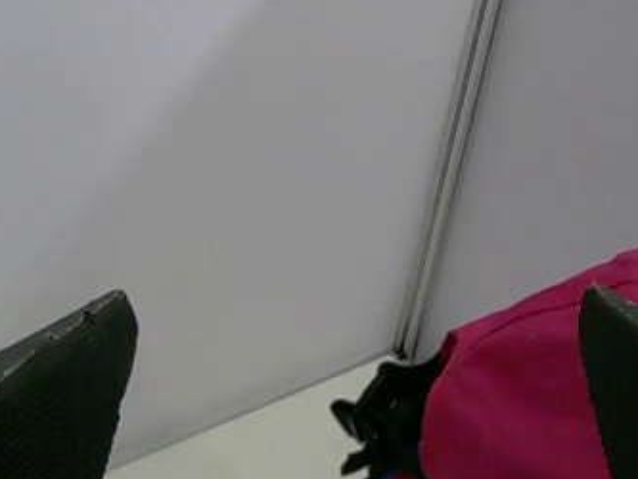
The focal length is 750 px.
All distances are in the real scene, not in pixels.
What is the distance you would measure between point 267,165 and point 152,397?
0.28m

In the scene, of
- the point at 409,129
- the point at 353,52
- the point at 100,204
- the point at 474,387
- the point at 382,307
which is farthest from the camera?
the point at 382,307

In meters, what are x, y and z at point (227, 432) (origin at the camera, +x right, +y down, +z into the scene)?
(-0.108, 0.227, 0.899)

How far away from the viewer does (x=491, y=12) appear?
0.93 metres

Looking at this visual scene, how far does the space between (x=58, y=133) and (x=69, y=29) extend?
0.09m

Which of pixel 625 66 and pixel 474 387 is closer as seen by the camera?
pixel 474 387

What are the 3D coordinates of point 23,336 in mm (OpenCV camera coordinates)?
(-264, 86, 689)

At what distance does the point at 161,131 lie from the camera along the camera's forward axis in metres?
0.70

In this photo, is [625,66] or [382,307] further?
[382,307]

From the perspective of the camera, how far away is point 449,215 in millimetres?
1049

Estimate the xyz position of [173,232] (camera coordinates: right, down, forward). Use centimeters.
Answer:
(-14.4, -0.7, 75.7)

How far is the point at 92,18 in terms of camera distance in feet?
1.99

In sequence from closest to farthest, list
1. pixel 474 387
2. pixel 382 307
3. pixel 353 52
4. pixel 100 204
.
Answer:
pixel 474 387 < pixel 100 204 < pixel 353 52 < pixel 382 307

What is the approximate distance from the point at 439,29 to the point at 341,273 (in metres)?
0.33

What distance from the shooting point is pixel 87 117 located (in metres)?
0.64

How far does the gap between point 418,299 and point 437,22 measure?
1.340 feet

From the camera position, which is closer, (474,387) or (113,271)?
(474,387)

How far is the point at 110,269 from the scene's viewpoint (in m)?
0.72

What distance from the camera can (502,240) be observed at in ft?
3.27

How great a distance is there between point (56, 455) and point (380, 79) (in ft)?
2.61

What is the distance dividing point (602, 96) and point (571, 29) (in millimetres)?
89

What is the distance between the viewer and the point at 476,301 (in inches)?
41.28

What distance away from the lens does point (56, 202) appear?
0.66m
